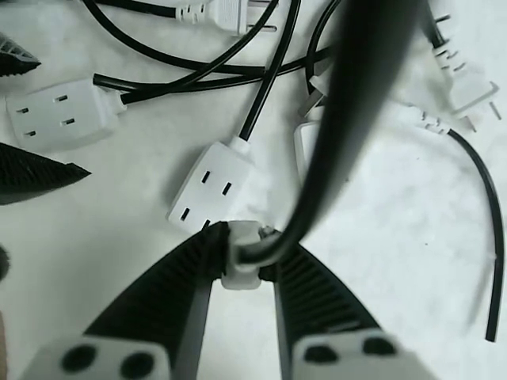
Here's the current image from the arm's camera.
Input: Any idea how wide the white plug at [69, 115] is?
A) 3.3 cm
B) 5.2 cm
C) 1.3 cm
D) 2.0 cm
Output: A
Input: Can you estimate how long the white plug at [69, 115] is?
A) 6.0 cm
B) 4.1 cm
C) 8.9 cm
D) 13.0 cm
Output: A
